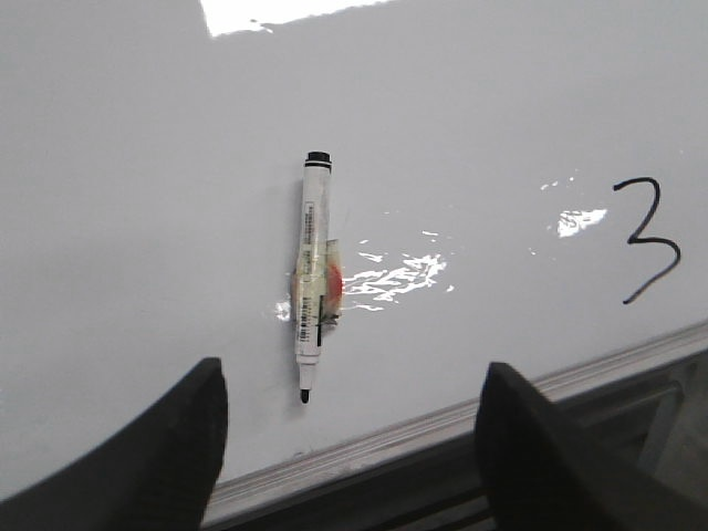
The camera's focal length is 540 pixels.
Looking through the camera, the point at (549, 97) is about 353 millimeters away.
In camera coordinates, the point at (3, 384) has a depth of 287 millimeters.
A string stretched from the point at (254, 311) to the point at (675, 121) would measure 303 millimeters.
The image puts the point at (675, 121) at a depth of 369 millimeters.
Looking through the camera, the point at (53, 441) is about 290 millimeters away.
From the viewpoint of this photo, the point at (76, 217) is 299 millimeters away.
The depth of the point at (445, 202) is 340 millimeters.
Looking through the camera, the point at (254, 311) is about 315 millimeters away.
